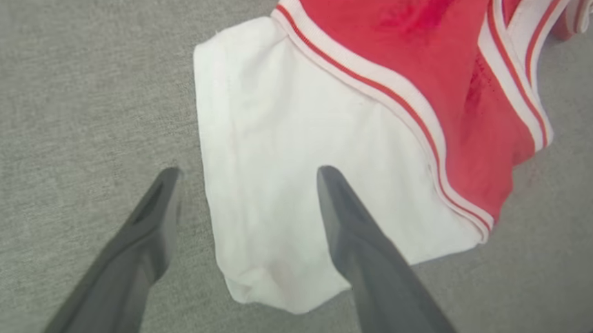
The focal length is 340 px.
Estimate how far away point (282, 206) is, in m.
0.161
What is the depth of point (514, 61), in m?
0.187
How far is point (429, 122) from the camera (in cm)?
16.2
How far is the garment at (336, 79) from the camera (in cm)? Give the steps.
Physical size ≈ 16.0 cm
Edges: (240, 25), (511, 178)
Size in the image = √((511 − 240)² + (178 − 25)²) = 311 px
Depth = focal length × physical size / size in the image = 340 × 16.0 / 311 = 17.5 cm
